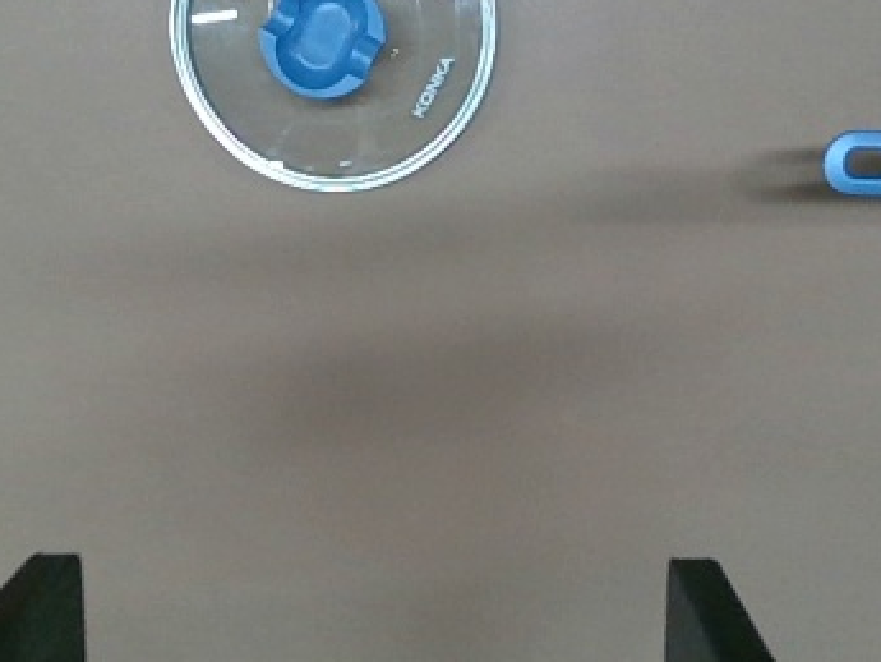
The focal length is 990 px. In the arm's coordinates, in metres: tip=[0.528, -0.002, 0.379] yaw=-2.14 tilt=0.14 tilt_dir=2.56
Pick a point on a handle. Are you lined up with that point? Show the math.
Handle: pixel (869, 164)
Going straight down, the gripper lands at: (423, 159)
Error right in the picture ≈ 0.208 m
Error up in the picture ≈ 0.006 m
Picture right, in the arm's axes = (cos(yaw), sin(yaw)) = (cos(-2.14), sin(-2.14)) = (-0.539, -0.842)
Picture up, in the arm's axes = (-sin(yaw), cos(yaw)) = (0.842, -0.539)
Move = error right · picture right + error up · picture up = 0.208 · (-0.539, -0.842) + 0.006 · (0.842, -0.539) = (-0.107, -0.178) m
Goal = tip + move = (0.528, -0.002) + (-0.107, -0.178) = (0.421, -0.180) m
Length of the move = √((-0.107)² + (-0.178)²) = 0.208 m
Lined up (within 0.02 m)? 0.208 ≥ 0.02, so no
